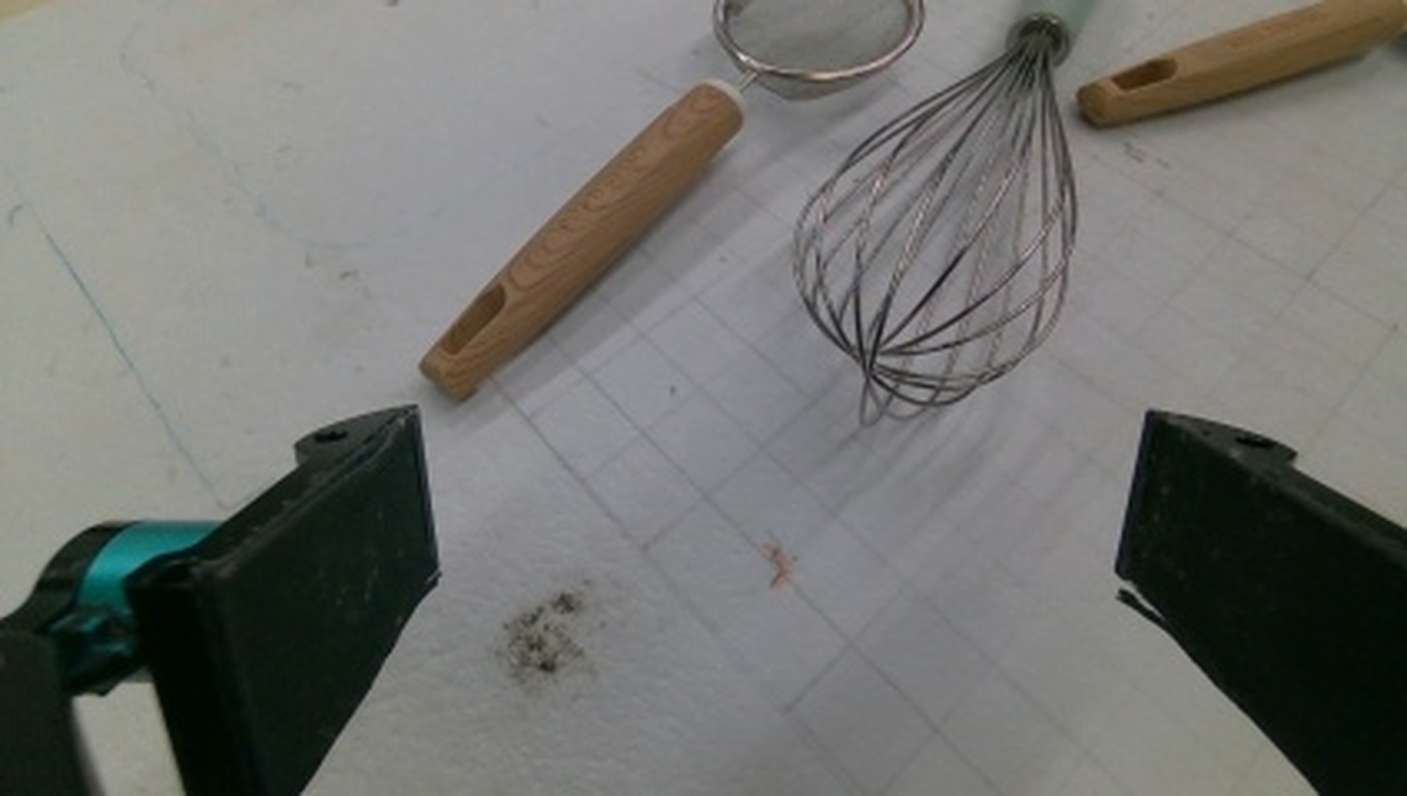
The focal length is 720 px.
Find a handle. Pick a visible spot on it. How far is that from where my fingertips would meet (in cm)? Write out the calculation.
Where the fingertips would meet: pixel (769, 437), depth ≈ 11.2 cm
Handle: pixel (658, 167), depth ≈ 20.3 cm
Forward = object depth - fingertip depth = 20.3 - 11.2 = 9.1 cm
Right of the fingertips ≈ -2.2 cm
Down from the fingertips ≈ -7.1 cm
Distance = √(forward² + right² + down²) = √(9.1² + (-2.2)² + (-7.1)²) = 11.7 cm
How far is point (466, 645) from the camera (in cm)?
15.8
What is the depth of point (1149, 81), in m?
0.243
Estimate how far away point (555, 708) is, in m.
0.152
